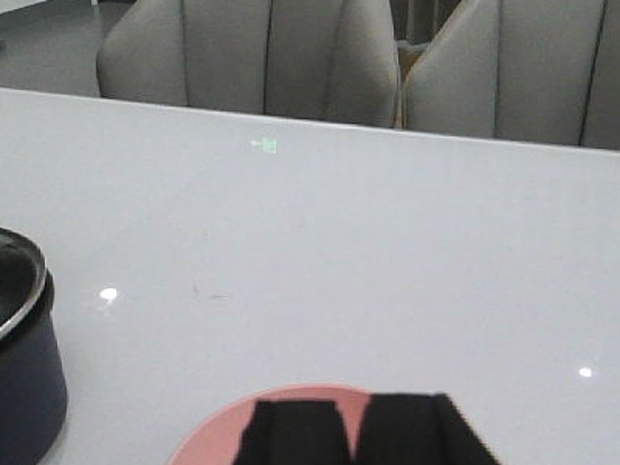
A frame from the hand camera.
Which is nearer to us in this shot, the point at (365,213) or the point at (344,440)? the point at (344,440)
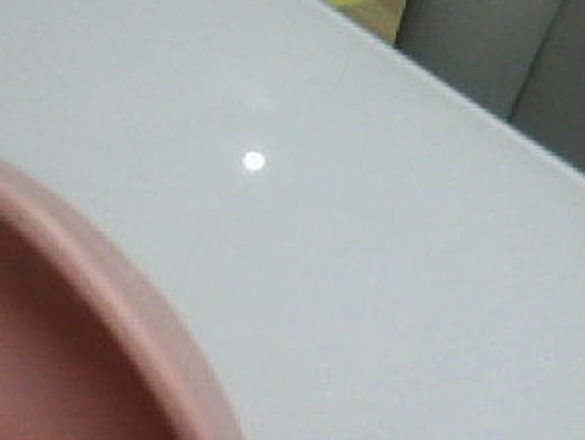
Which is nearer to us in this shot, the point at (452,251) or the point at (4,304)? the point at (4,304)
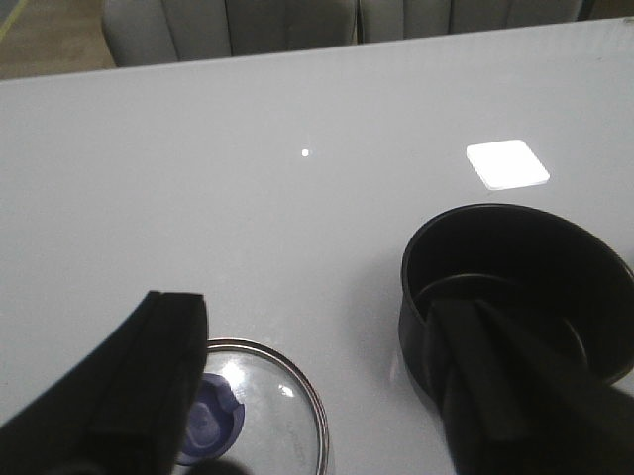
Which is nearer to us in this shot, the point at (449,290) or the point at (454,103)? the point at (449,290)
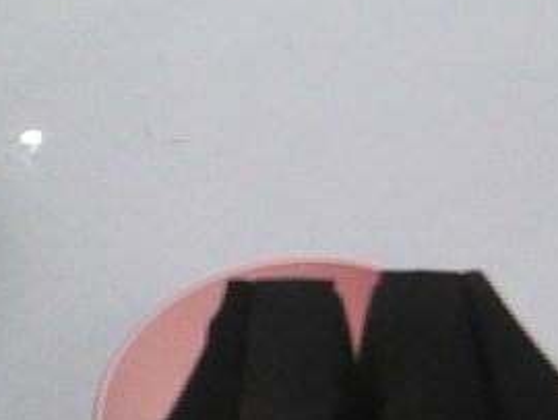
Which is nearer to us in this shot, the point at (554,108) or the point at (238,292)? the point at (238,292)
